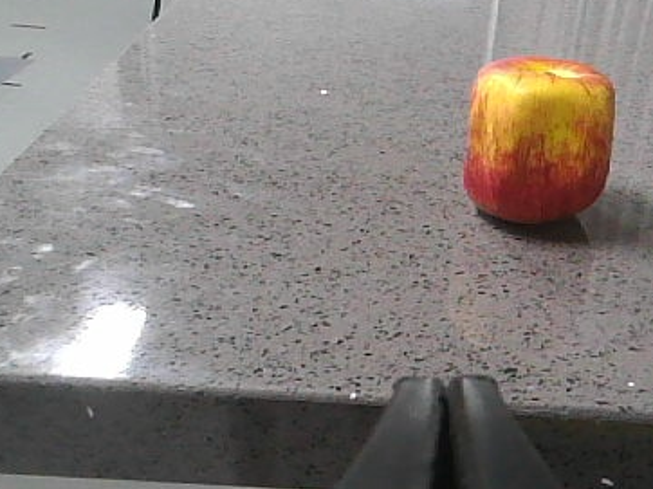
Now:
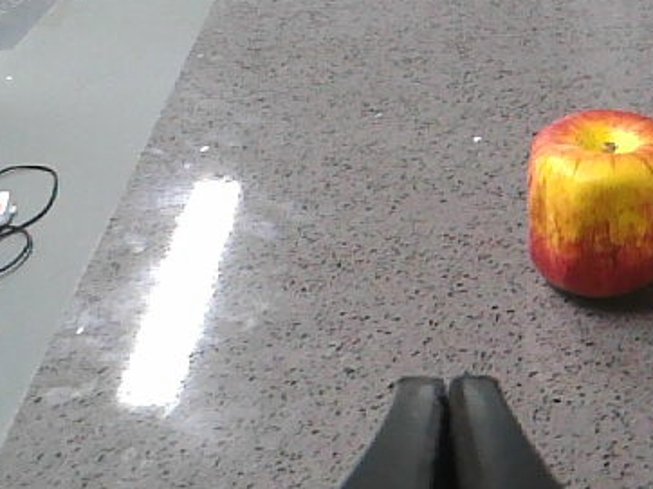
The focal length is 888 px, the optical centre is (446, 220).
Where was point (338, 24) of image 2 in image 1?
[292, 31]
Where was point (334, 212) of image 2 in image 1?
[274, 148]
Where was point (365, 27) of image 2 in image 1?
[318, 36]
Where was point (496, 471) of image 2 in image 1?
on the gripper
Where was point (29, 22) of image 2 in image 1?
out of view
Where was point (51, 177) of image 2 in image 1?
out of view
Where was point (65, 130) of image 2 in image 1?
out of view
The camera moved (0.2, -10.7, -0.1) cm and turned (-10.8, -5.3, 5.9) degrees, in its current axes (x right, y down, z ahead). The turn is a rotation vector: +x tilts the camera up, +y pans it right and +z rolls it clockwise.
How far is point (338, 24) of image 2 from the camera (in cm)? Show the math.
Same point in image 1: (292, 31)
Lens distortion: small
Corrected for the turn = (292, 31) rotated by (10.8, 5.3, -5.9) degrees = (341, -136)
Disparity in y = -136 - 24 = -160 px
Pixels from centre = -136 - 220 = -356 px
Depth = (focal length * move down - pixels from centre * move ahead) / disparity = (888 * (-10.7) - (-356) * (-0.1)) / (-160) = (-9501.6 - 35.6) / (-160) = -9537.2 / (-160) = 59.6 cm
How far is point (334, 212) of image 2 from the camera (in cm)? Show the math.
Same point in image 1: (274, 148)
Lens distortion: small
Corrected for the turn = (274, 148) rotated by (10.8, 5.3, -5.9) degrees = (339, -8)
Disparity in y = -8 - 212 = -220 px
Pixels from centre = -8 - 220 = -228 px
Depth = (focal length * move down - pixels from centre * move ahead) / disparity = (888 * (-10.7) - (-228) * (-0.1)) / (-220) = (-9501.6 - 22.8) / (-220) = -9524.4 / (-220) = 43.3 cm
